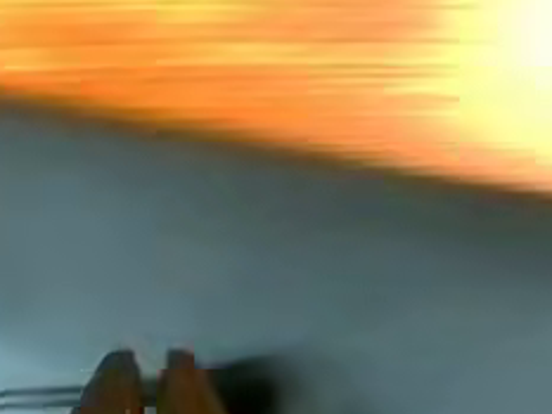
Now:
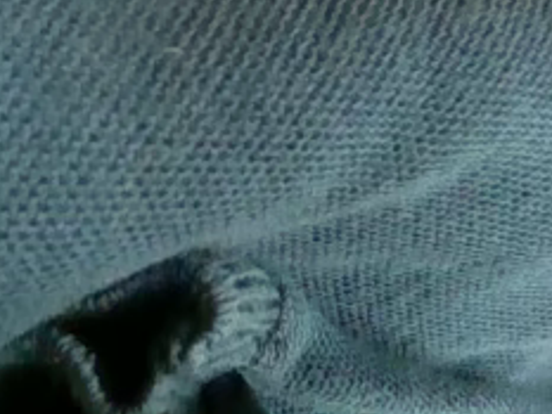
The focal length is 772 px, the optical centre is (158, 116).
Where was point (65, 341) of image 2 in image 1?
moved
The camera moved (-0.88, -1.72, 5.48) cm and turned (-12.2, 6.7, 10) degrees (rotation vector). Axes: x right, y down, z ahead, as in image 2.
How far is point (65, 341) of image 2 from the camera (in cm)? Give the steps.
Match in image 1: it moved, so can't triangulate
Estimated depth ~ 8.2 cm
